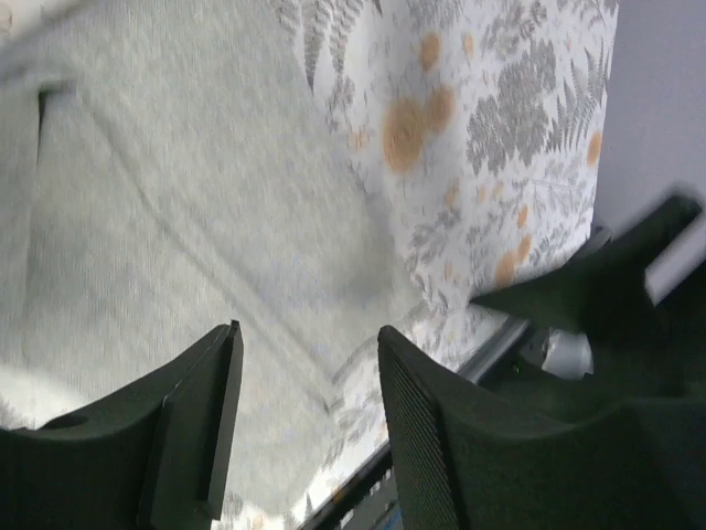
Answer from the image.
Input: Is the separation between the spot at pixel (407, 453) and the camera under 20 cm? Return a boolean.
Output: True
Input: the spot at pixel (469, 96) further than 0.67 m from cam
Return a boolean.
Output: False
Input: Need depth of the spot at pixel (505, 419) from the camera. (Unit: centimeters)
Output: About 7.5 cm.
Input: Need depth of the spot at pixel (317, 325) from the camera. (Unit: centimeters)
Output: About 29.1 cm.
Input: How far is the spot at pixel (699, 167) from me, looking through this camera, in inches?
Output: About 23.5 in.
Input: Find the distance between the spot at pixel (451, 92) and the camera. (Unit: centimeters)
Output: About 33.5 cm.
